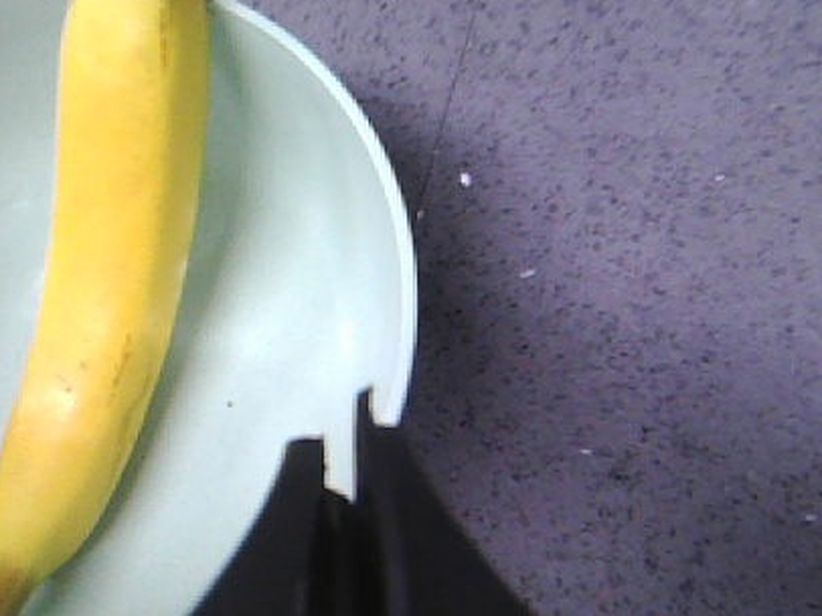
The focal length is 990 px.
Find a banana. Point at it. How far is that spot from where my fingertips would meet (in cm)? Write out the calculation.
Where the fingertips would meet: pixel (355, 511), depth ≈ 11.7 cm
Banana: pixel (136, 33), depth ≈ 24.8 cm
Ahead = object depth - fingertip depth = 24.8 - 11.7 = 13.1 cm
Right of the fingertips ≈ -5.1 cm
Down from the fingertips ≈ -8.3 cm
Straight-line distance = √(ahead² + right² + down²) = √(13.1² + (-5.1)² + (-8.3)²) = 16.3 cm
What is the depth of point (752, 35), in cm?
35.1
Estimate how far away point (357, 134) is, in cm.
25.2
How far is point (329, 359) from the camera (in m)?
0.31
